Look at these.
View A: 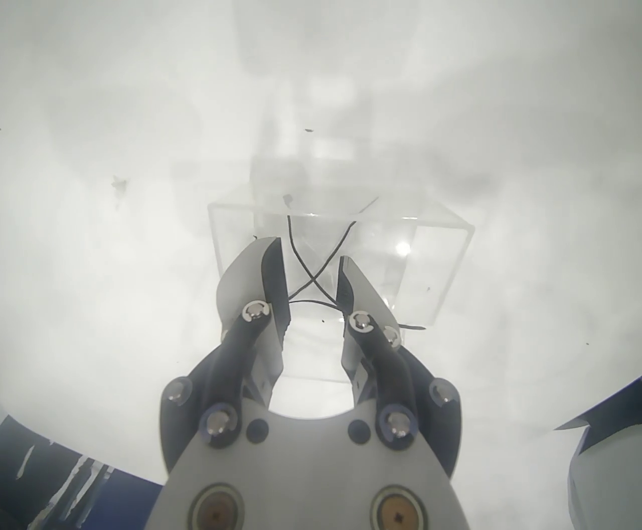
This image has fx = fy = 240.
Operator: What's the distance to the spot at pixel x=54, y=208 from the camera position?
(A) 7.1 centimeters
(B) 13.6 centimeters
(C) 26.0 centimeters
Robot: (B) 13.6 centimeters
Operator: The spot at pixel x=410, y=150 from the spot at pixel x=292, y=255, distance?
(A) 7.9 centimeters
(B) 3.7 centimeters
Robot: (A) 7.9 centimeters
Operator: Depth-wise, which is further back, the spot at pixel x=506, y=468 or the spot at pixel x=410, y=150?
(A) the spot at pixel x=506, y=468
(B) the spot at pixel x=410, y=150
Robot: (A) the spot at pixel x=506, y=468
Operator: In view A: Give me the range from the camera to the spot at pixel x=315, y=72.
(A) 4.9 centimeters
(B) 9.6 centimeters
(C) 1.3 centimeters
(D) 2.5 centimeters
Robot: (B) 9.6 centimeters
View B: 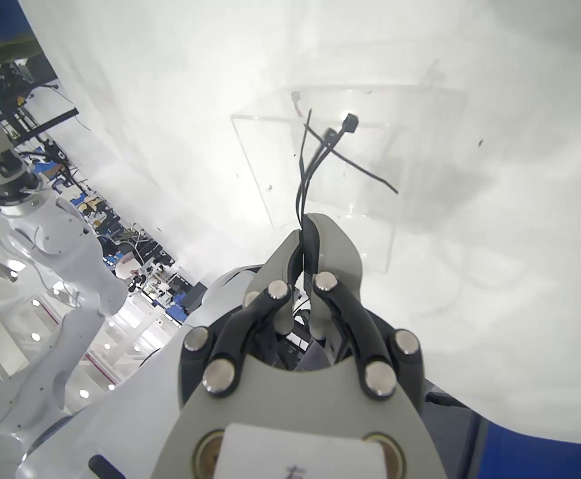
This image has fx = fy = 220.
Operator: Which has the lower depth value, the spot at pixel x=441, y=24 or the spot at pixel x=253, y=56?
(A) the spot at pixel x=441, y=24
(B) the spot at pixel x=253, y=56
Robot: (A) the spot at pixel x=441, y=24
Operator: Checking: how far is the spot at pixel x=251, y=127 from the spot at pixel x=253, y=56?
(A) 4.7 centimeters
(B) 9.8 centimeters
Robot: (A) 4.7 centimeters
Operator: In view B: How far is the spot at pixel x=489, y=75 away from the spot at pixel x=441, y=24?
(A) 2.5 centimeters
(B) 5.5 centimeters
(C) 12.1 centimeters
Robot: (A) 2.5 centimeters
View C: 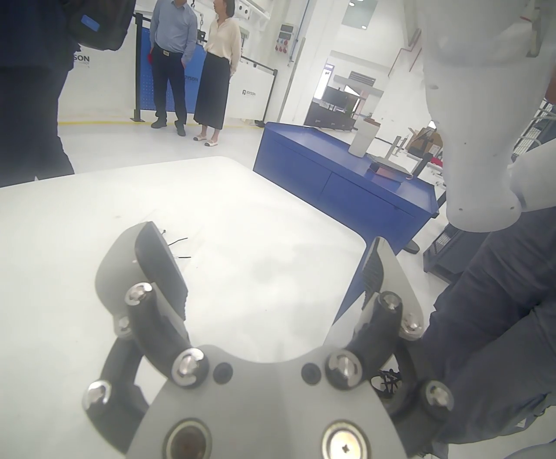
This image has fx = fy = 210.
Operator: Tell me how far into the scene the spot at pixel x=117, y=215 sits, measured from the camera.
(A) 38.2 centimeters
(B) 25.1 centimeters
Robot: (A) 38.2 centimeters
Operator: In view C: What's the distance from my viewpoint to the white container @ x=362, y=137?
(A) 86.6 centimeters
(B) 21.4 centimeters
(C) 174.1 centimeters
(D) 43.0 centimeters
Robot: (A) 86.6 centimeters
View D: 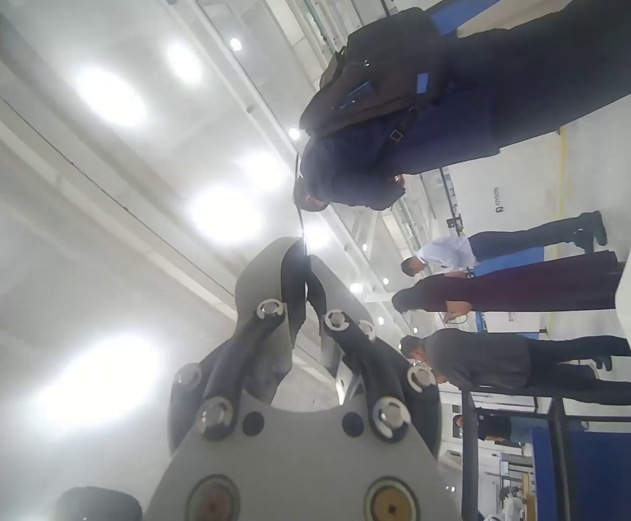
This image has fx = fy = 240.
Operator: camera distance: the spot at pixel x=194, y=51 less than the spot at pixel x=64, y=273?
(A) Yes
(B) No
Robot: (B) No
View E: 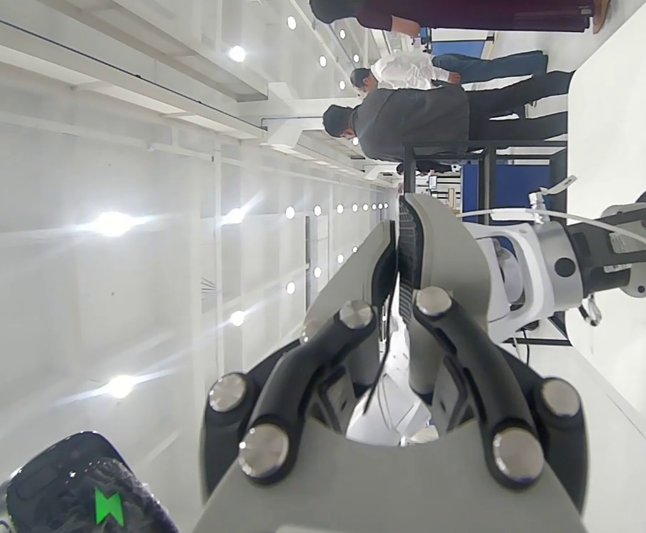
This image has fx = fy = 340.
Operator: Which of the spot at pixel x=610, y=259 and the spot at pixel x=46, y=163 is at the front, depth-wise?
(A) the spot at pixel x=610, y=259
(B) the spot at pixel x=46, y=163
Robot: (A) the spot at pixel x=610, y=259
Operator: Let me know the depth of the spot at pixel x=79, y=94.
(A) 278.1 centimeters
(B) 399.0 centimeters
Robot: (A) 278.1 centimeters
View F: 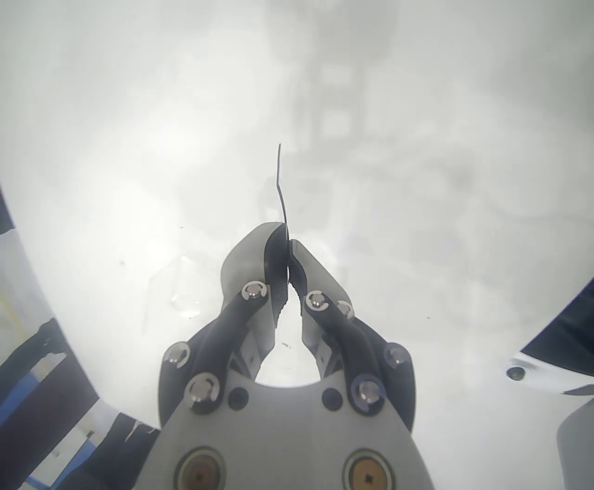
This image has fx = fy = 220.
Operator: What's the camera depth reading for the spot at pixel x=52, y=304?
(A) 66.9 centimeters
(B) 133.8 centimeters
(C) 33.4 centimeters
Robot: (C) 33.4 centimeters
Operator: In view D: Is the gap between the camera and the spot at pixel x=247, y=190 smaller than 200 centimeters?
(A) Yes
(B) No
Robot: (B) No
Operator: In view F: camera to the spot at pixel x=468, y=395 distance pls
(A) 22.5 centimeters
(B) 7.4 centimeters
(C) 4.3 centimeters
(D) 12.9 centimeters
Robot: (A) 22.5 centimeters
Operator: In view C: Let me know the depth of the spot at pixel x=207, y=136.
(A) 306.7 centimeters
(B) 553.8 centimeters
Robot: (A) 306.7 centimeters
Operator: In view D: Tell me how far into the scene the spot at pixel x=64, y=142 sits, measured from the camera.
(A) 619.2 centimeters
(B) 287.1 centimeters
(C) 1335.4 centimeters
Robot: (B) 287.1 centimeters
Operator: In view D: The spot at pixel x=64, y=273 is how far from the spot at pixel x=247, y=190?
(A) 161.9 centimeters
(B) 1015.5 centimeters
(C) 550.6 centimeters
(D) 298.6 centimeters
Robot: (D) 298.6 centimeters
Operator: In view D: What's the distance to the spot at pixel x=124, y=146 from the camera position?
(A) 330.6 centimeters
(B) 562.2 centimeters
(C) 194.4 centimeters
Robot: (A) 330.6 centimeters
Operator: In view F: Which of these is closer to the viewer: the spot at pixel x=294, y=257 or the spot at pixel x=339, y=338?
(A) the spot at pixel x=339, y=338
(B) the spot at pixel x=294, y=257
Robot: (A) the spot at pixel x=339, y=338
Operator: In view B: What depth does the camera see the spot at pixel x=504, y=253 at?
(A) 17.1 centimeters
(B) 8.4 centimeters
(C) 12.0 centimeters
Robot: (C) 12.0 centimeters
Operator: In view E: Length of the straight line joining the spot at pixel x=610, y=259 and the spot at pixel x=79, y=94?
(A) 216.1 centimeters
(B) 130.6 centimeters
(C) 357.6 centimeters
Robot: (C) 357.6 centimeters
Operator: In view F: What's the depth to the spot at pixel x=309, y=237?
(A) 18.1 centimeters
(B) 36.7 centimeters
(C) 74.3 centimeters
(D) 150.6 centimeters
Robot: (A) 18.1 centimeters
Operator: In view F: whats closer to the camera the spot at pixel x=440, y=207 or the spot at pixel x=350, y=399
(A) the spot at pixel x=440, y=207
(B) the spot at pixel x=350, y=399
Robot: (B) the spot at pixel x=350, y=399
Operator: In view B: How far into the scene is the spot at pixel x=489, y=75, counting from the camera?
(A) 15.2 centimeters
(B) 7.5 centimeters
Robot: (B) 7.5 centimeters
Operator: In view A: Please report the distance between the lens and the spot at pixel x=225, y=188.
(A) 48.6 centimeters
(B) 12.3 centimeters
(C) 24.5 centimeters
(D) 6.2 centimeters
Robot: (B) 12.3 centimeters
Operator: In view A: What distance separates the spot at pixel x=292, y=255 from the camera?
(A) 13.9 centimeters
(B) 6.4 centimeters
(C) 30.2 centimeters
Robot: (A) 13.9 centimeters
